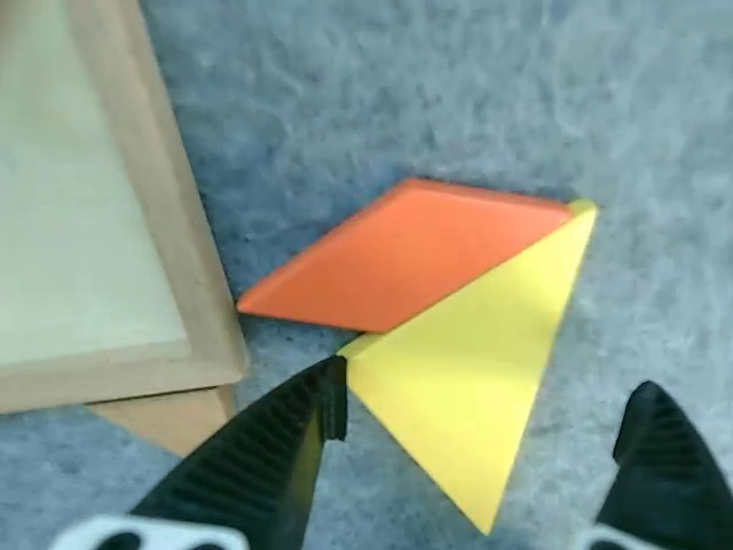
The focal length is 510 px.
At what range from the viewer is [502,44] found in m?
0.102

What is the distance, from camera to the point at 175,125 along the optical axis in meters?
0.103

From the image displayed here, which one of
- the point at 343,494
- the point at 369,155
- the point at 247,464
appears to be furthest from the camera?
the point at 343,494

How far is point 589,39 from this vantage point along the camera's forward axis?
10.1cm

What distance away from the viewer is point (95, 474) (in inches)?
5.88

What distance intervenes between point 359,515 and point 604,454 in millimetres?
72

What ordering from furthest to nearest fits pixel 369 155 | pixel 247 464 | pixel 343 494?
pixel 343 494 → pixel 369 155 → pixel 247 464

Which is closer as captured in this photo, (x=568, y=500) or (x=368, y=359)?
(x=368, y=359)

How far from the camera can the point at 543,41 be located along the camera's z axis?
101mm

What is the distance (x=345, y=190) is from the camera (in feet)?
0.373

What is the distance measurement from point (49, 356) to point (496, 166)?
11.6 centimetres

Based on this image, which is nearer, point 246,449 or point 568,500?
point 246,449

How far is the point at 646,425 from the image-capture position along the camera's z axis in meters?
0.095

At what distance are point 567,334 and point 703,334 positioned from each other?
0.034 meters

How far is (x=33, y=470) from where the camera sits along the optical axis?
15.0 cm

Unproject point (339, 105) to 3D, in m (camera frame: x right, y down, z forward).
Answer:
(-0.008, -0.035, 0.106)

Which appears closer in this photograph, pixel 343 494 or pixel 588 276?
pixel 588 276

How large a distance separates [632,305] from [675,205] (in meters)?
0.025

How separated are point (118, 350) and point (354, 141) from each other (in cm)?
7.6

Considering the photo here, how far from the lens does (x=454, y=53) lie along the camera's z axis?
0.336 ft

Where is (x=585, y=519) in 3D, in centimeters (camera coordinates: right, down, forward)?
(6.0, 7.2, 15.2)

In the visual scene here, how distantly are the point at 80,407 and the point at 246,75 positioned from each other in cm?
10.0

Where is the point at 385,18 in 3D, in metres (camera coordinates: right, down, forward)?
(0.001, -0.049, 0.100)
